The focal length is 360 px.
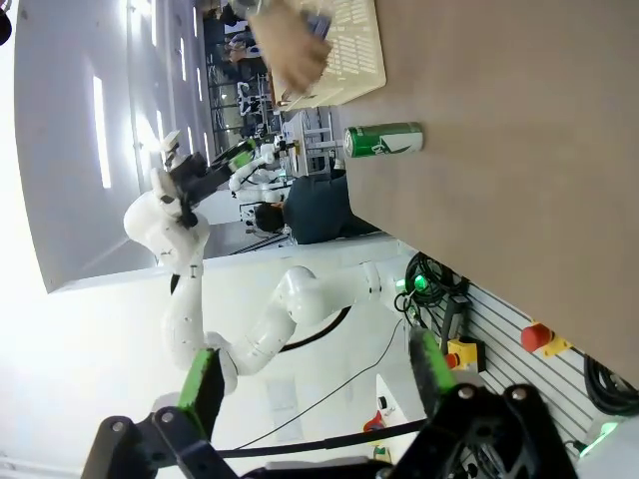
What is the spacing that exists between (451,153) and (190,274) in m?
0.606

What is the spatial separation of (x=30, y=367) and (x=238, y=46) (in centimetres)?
601.3

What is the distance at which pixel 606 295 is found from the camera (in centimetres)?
25.9

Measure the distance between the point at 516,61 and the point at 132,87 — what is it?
4.411 meters

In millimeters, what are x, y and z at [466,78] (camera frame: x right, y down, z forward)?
(201, -229, 422)

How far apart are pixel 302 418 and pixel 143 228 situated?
1.872m

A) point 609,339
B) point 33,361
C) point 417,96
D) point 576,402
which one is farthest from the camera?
point 33,361

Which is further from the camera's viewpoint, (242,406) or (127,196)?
(127,196)

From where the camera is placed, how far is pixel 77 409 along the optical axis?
1925 millimetres

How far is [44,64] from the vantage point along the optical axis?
5.711 ft

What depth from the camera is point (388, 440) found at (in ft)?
3.703

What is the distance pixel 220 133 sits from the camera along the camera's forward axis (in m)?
6.238

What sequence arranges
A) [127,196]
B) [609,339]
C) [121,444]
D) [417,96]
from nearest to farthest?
[121,444]
[609,339]
[417,96]
[127,196]

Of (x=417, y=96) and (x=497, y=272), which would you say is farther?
(x=417, y=96)

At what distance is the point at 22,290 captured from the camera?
177.4 cm

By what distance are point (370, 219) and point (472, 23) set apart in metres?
0.624

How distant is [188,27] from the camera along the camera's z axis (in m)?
5.544

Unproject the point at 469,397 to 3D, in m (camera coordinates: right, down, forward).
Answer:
(0.045, 0.045, 0.094)

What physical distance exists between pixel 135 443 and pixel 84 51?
349.7 centimetres

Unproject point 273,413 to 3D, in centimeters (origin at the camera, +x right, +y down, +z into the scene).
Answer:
(-29.5, 107.1, 211.2)

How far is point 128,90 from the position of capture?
3475 mm

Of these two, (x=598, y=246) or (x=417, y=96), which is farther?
(x=417, y=96)

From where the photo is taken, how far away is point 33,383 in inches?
72.65
